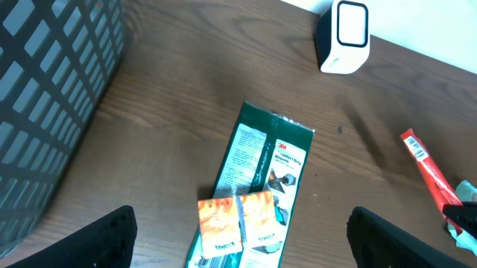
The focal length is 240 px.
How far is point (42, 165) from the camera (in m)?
0.257
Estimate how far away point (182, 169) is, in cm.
37.7
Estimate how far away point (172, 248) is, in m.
0.343
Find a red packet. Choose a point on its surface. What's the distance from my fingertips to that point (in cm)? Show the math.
Where the fingertips would meet: at (238, 220), depth: about 9.5 cm
Red packet: at (444, 196), depth: about 31.0 cm
Ahead = object depth - fingertip depth = 31.0 - 9.5 = 21.5 cm
Right of the fingertips: about 26.5 cm
Down from the fingertips: about 4.6 cm
Distance = sqrt(ahead^2 + right^2 + down^2) = sqrt(21.5^2 + 26.5^2 + 4.6^2) = 34.4 cm
